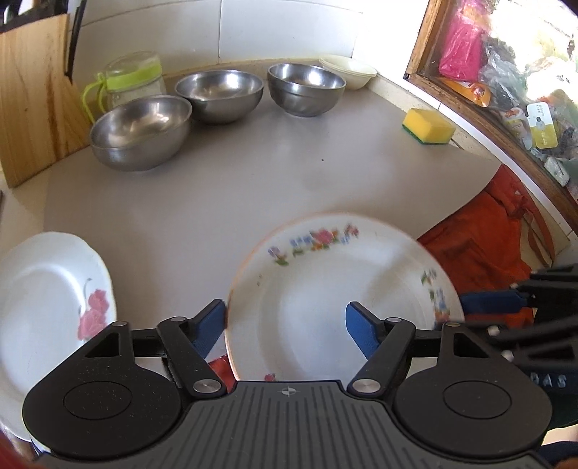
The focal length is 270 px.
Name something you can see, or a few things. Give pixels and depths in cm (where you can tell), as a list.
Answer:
- yellow sponge [428,126]: 34.7 cm
- white rose plate [51,307]
- floral plate [325,289]: 17.2 cm
- green-lidded jar [134,79]: 23.6 cm

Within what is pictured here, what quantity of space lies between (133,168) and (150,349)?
8.16 inches

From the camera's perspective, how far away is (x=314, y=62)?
460 mm

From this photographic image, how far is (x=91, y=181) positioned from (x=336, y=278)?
0.28 meters

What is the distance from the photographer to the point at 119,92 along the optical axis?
24.0 cm

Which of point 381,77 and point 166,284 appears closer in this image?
point 166,284

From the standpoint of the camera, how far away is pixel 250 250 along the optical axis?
21.3cm

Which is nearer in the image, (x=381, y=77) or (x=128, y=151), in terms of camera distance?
(x=128, y=151)

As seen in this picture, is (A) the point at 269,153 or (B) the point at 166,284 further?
(A) the point at 269,153

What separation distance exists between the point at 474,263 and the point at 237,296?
0.798ft

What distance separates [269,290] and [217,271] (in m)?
0.06

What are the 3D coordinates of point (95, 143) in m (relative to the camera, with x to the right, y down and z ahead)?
(-0.193, -0.101, 0.205)

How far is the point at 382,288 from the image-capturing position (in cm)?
17.7

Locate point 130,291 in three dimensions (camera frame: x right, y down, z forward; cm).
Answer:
(-12.0, 3.6, 17.8)

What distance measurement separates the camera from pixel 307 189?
26.2 cm

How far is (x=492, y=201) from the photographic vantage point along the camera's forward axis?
305 millimetres

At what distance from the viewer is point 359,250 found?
0.19m

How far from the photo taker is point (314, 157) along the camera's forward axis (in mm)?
296
